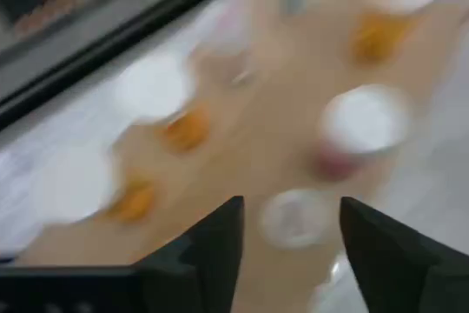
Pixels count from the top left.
Compared to 3 inches, is the white cap @ (75, 186) wider?
No

Let me know the depth of the white cap @ (75, 186). Report lengths in inches. Roughly is fine. Spell it out.
Six inches

